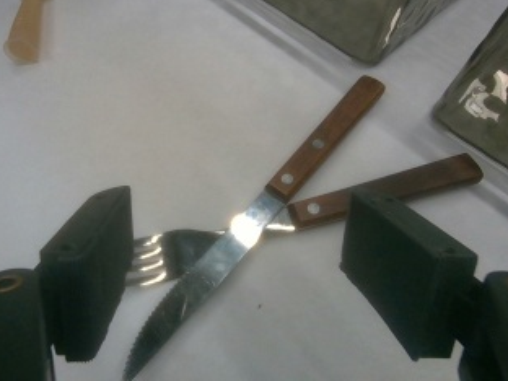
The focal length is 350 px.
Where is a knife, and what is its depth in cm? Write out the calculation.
Pixel: (191, 292)
Opposite edges: (237, 217), (258, 235)
Size in the image = √((258 − 237)² + (235 − 217)²) = 28 px
Actual size ≈ 1.3 cm
Distance = focal length × actual size / size in the image = 350 × 1.3 / 28 = 16.2 cm
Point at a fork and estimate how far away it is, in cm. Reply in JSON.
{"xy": [170, 251], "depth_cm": 17.4}
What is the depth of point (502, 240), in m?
0.17
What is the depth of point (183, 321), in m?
0.16
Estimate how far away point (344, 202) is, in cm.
17.2
